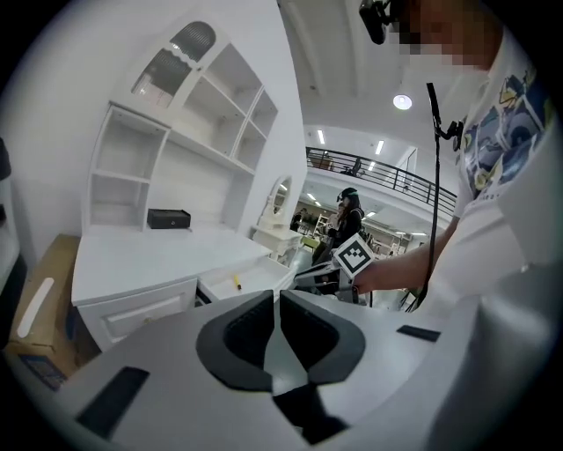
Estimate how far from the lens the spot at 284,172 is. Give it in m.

About 1.80 m from the camera.

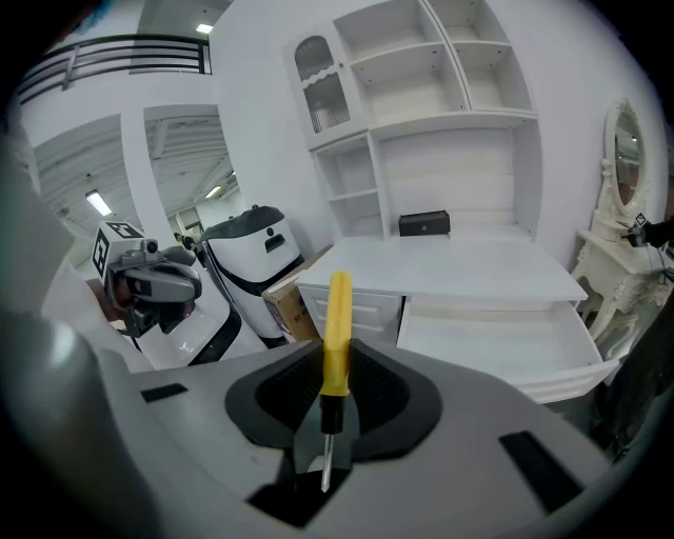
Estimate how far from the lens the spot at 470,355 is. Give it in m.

About 0.31 m from the camera.

